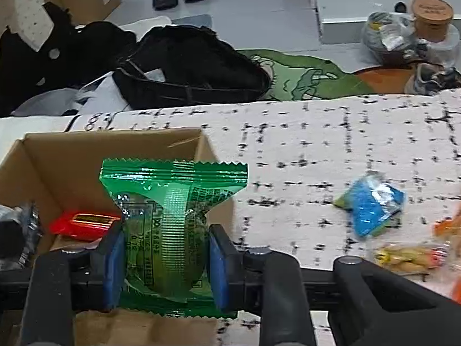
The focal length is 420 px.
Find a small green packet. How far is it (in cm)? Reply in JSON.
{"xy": [164, 200], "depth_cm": 13.1}
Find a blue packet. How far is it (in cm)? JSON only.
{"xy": [371, 200], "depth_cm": 27.9}
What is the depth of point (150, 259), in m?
0.126
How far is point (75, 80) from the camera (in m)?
1.371
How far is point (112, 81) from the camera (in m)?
1.095
